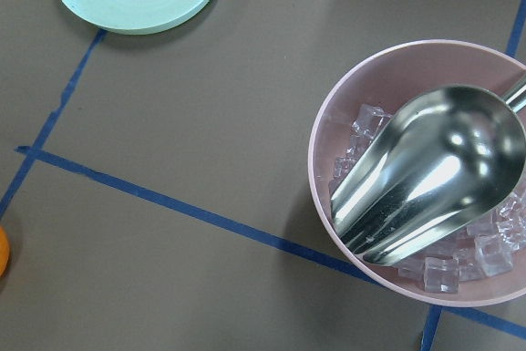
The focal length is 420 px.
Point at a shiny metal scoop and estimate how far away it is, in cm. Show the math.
Pixel: (447, 160)
Edges: (437, 89), (499, 202)
Size in the image = sqrt((499 - 437)**2 + (202 - 89)**2) = 129 px
Actual size ~ 9.3 cm
Depth = focal length * actual size / size in the image = 420 * 9.3 / 129 = 30.3 cm
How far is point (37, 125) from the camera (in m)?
0.41
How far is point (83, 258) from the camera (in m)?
0.38
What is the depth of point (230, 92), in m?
0.42
